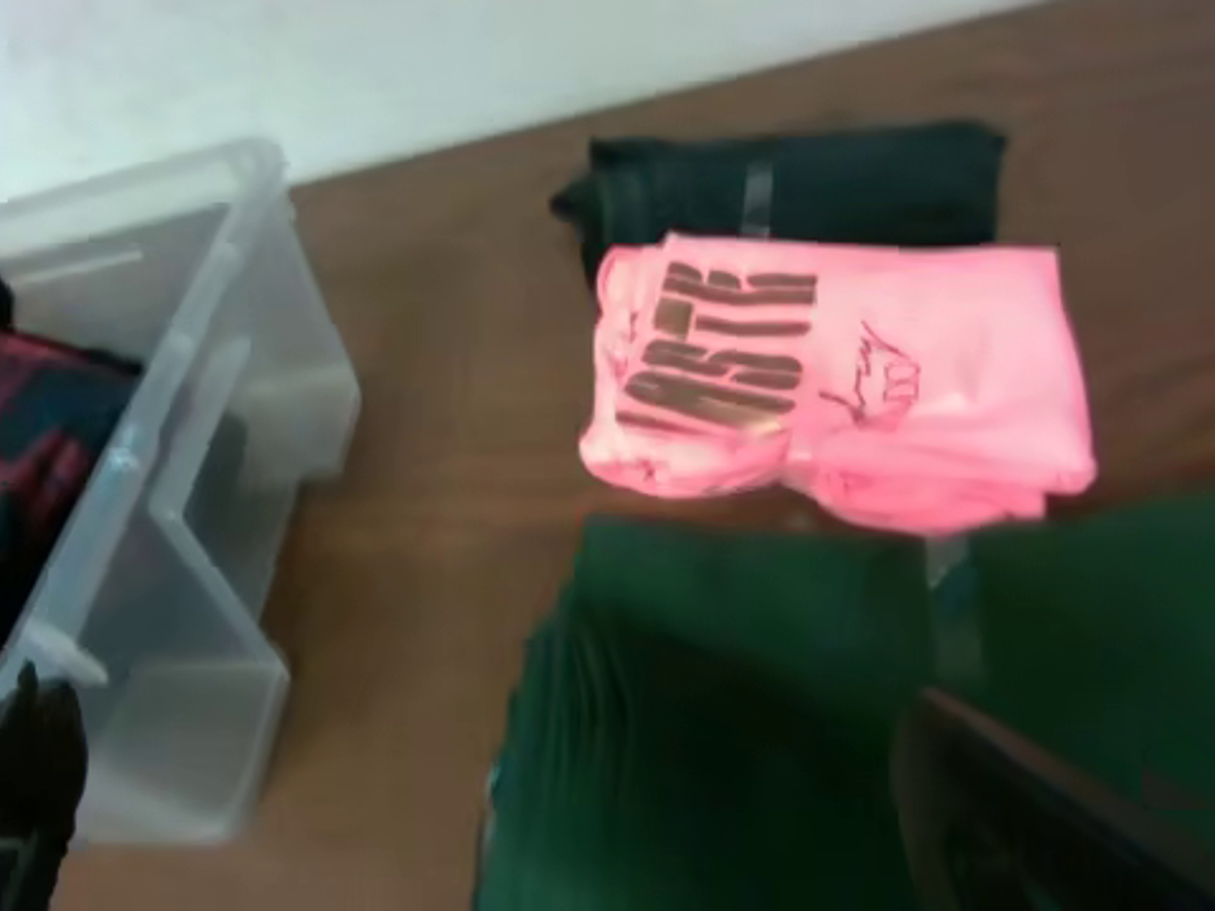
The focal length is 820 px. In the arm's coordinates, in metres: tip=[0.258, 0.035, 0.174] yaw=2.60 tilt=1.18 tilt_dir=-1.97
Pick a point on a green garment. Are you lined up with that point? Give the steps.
Green garment: at (747, 722)
Where the gripper would land if it went straight down: below the image
Error right in the image ~ 0.028 m
Error up in the image ~ 0.062 m
Image right, in the arm's axes = (cos(yaw), sin(yaw)) = (cos(2.60), sin(2.60)) = (-0.857, 0.516)
Image up, in the arm's axes = (-sin(yaw), cos(yaw)) = (-0.516, -0.857)
Move = error right * image right + error up * image up = 0.028 * (-0.857, 0.516) + 0.062 * (-0.516, -0.857) = (-0.056, -0.039) m
Goal = tip + move = (0.258, 0.035) + (-0.056, -0.039) = (0.202, -0.004) m
Length of the move = sqrt((-0.056)**2 + (-0.039)**2) = 0.068 m
Lined up (within 0.02 m)? 0.068 >= 0.02, so no
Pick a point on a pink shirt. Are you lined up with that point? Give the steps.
Pink shirt: at (836, 380)
Where the gripper would land if it went straight down: below the image
Error right in the image ~ 0.084 m
Error up in the image ~ 0.190 m
Image right, in the arm's axes = (cos(yaw), sin(yaw)) = (cos(2.60), sin(2.60)) = (-0.857, 0.516)
Image up, in the arm's axes = (-sin(yaw), cos(yaw)) = (-0.516, -0.857)
Move = error right * image right + error up * image up = 0.084 * (-0.857, 0.516) + 0.190 * (-0.516, -0.857) = (-0.170, -0.119) m
Goal = tip + move = (0.258, 0.035) + (-0.170, -0.119) = (0.088, -0.084) m
Length of the move = sqrt((-0.170)**2 + (-0.119)**2) = 0.208 m
Lined up (within 0.02 m)? 0.208 >= 0.02, so no
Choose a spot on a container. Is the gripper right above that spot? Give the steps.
Container: at (231, 547)
Where the gripper would land if it went straight down: below the image
Error right in the image ~ -0.168 m
Error up in the image ~ 0.165 m
Image right, in the arm's axes = (cos(yaw), sin(yaw)) = (cos(2.60), sin(2.60)) = (-0.857, 0.516)
Image up, in the arm's axes = (-sin(yaw), cos(yaw)) = (-0.516, -0.857)
Move = error right * image right + error up * image up = -0.168 * (-0.857, 0.516) + 0.165 * (-0.516, -0.857) = (0.059, -0.228) m
Goal = tip + move = (0.258, 0.035) + (0.059, -0.228) = (0.317, -0.193) m
Length of the move = sqrt(0.059**2 + (-0.228)**2) = 0.236 m
Lined up (within 0.02 m)? 0.236 >= 0.02, so no
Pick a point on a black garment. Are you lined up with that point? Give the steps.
Black garment: at (796, 175)
Where the gripper would land if it went straight down: below the image
Error right in the image ~ 0.102 m
Error up in the image ~ 0.327 m
Image right, in the arm's axes = (cos(yaw), sin(yaw)) = (cos(2.60), sin(2.60)) = (-0.857, 0.516)
Image up, in the arm's axes = (-sin(yaw), cos(yaw)) = (-0.516, -0.857)
Move = error right * image right + error up * image up = 0.102 * (-0.857, 0.516) + 0.327 * (-0.516, -0.857) = (-0.256, -0.228) m
Goal = tip + move = (0.258, 0.035) + (-0.256, -0.228) = (0.002, -0.193) m
Length of the move = sqrt((-0.256)**2 + (-0.228)**2) = 0.343 m
Lined up (within 0.02 m)? 0.343 >= 0.02, so no
